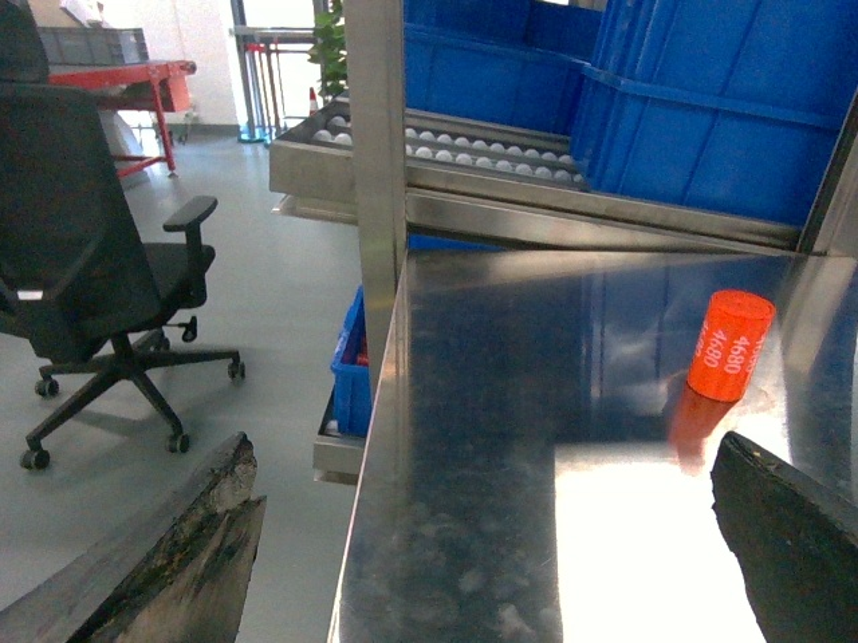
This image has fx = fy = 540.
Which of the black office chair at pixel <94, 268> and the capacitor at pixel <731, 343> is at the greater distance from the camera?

The black office chair.

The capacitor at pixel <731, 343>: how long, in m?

0.095 metres.

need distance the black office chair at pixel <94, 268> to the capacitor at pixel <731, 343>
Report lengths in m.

1.393 metres.

